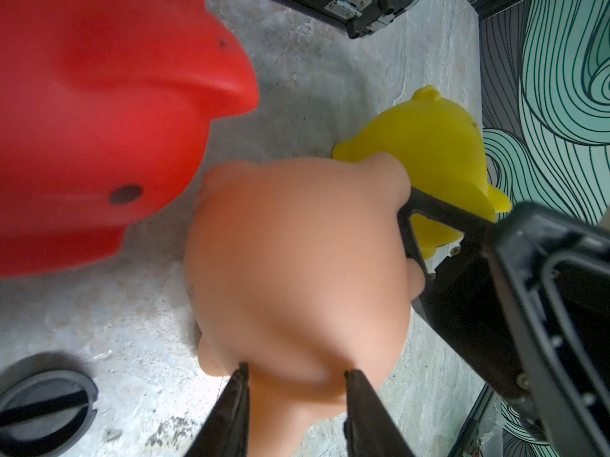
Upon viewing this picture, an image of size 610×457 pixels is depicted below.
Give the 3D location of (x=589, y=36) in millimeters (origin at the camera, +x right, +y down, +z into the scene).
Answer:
(511, -324, 492)

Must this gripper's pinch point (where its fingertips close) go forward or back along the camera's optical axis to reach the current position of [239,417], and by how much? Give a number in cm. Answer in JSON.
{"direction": "back", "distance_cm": 2.2}

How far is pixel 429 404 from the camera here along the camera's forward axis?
1.210ft

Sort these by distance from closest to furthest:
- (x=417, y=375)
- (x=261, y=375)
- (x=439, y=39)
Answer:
1. (x=261, y=375)
2. (x=417, y=375)
3. (x=439, y=39)

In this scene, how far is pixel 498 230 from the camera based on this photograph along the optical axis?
0.250 feet

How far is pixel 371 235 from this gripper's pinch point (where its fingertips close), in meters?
0.058

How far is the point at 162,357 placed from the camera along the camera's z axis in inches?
5.33

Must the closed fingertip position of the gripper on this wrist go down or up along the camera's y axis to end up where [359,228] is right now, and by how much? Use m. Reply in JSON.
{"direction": "up", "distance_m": 0.052}

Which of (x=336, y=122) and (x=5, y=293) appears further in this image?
(x=336, y=122)

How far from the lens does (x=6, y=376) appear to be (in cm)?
9.7

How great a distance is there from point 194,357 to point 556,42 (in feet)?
2.546

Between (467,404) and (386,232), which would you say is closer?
(386,232)

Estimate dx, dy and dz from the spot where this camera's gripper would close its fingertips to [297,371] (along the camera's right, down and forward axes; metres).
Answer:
(0.001, -0.005, -0.004)

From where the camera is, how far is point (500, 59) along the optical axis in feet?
1.887

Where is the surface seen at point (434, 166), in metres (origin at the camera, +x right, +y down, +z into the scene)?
(0.088, -0.039, 0.181)

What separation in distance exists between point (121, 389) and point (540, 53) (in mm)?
802

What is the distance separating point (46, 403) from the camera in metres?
0.102

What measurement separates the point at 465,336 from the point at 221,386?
0.487 feet

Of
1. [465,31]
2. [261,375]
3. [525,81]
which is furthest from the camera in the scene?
[525,81]

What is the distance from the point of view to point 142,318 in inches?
5.09

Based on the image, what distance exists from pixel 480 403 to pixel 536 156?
49.3 cm

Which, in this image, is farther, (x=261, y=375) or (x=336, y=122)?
(x=336, y=122)

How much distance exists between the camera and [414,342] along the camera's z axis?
338 millimetres

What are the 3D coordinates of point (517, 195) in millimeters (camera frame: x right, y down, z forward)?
(470, -67, 591)

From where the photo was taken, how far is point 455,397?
0.436m

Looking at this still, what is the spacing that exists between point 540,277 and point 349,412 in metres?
0.065
